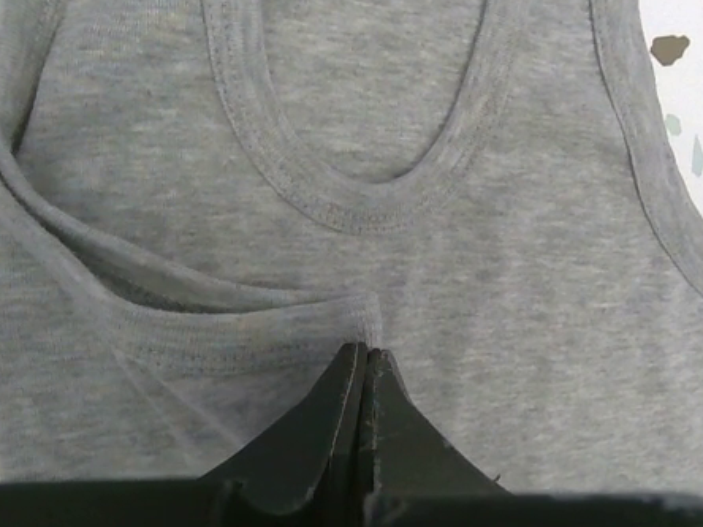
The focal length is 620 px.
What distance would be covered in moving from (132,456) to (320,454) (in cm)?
10.4

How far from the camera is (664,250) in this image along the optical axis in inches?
8.73

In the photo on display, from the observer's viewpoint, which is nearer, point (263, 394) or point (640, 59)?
point (263, 394)

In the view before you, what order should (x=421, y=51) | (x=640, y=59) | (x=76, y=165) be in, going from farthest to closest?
1. (x=640, y=59)
2. (x=421, y=51)
3. (x=76, y=165)

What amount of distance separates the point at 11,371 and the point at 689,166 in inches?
9.21

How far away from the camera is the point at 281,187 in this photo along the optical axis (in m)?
0.18

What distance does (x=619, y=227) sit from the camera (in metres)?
0.21

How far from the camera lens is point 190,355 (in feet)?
0.55

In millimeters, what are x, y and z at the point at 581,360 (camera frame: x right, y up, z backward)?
(82, -34, -213)

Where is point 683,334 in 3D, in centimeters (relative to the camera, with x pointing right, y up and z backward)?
(12.8, -2.8, -22.8)

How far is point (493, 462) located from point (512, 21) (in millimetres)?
146

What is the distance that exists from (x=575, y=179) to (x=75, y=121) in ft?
0.51

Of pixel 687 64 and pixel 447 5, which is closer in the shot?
pixel 447 5

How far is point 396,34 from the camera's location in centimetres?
18.4

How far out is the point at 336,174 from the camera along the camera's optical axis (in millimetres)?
180

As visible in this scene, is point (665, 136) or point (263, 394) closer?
point (263, 394)

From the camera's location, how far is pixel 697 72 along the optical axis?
224 millimetres

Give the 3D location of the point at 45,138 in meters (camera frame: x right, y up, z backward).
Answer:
(-0.076, 0.031, -0.158)

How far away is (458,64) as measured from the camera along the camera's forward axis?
0.625ft

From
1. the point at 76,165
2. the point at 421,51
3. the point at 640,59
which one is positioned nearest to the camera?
the point at 76,165

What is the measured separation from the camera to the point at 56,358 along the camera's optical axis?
0.16 metres

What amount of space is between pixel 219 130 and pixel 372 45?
0.170 ft

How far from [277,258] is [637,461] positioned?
0.16 meters
